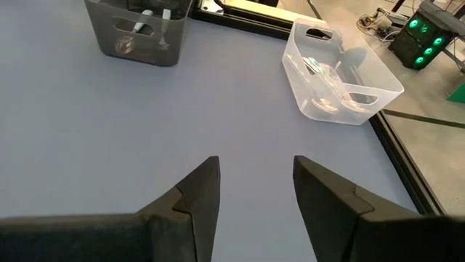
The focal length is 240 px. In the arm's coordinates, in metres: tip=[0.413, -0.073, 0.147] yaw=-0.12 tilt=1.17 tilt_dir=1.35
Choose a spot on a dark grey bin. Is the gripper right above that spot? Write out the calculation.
Dark grey bin: pixel (150, 46)
Going straight down, the gripper lands: below the picture
Error right in the picture ≈ -0.112 m
Error up in the picture ≈ 0.270 m
Picture right, in the arm's axes = (cos(yaw), sin(yaw)) = (cos(-0.12), sin(-0.12)) = (0.993, -0.120)
Picture up, in the arm's axes = (-sin(yaw), cos(yaw)) = (0.120, 0.993)
Move = error right × picture right + error up × picture up = -0.112 × (0.993, -0.120) + 0.270 × (0.120, 0.993) = (-0.079, 0.282) m
New position = tip + move = (0.413, -0.073) + (-0.079, 0.282) = (0.334, 0.209) m
Length of the move = √((-0.079)² + 0.282²) = 0.293 m
Lined up (within 0.02 m)? 0.293 ≥ 0.02, so no
